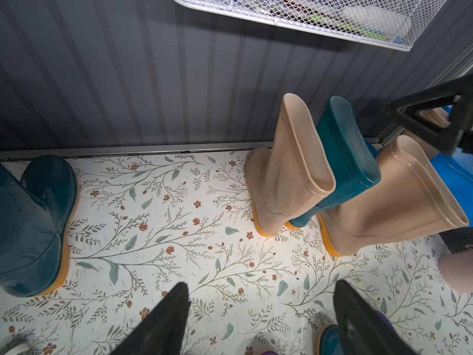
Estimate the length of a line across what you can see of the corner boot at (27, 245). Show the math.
True span ≈ 21.3 cm
Edge pixels: (27, 167), (27, 297)
Span in pixels = 297 − 167 = 130 px
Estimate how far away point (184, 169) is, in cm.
50.6
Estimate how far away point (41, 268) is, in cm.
28.8
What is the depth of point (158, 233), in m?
0.416
